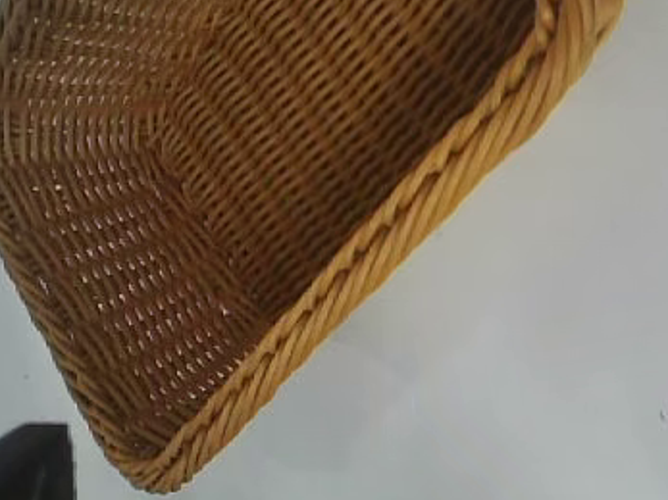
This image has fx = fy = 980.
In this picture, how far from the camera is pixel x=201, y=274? 414 mm, roughly.
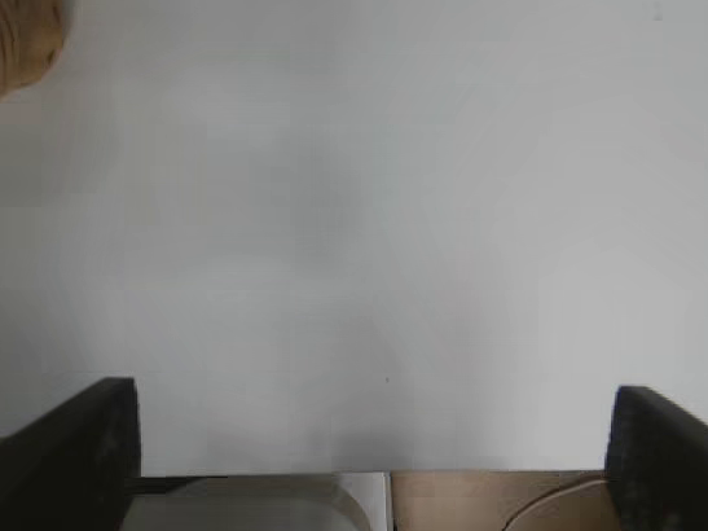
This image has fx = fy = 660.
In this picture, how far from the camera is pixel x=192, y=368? 336 mm, roughly.
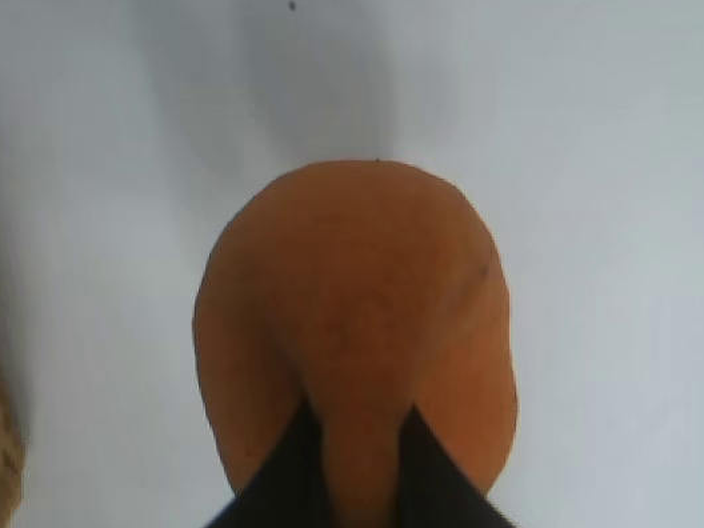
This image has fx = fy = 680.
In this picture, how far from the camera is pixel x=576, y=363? 224 mm, roughly.
